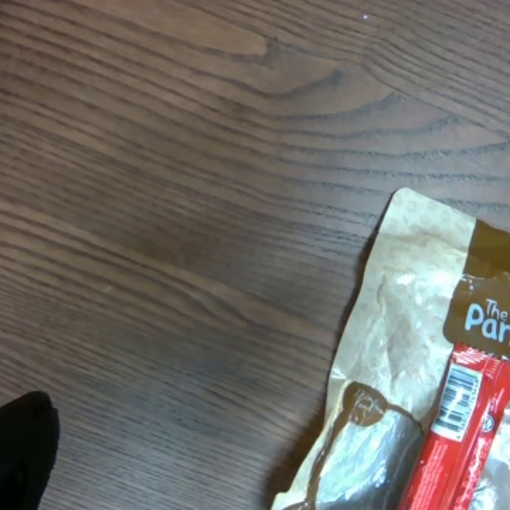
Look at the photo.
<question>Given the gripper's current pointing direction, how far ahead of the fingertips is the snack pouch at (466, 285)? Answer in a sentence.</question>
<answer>The approach-axis offset between the TCP and the snack pouch at (466, 285) is 12.0 centimeters.</answer>
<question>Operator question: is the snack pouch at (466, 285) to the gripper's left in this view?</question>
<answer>Nope</answer>
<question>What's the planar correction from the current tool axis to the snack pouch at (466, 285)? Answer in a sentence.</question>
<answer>The in-plane displacement from the gripper axis to the snack pouch at (466, 285) amounts to 8.3 centimeters to the right and 3.7 centimeters down.</answer>
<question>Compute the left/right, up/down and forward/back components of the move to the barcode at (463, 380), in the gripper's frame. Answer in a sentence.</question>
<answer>Using the gripper's own axes, the move from the fingertips to the barcode at (463, 380) is 7.9 centimeters to the right, 7.1 centimeters down and 9.3 centimeters forward.</answer>
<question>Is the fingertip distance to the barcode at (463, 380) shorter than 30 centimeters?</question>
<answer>Yep</answer>
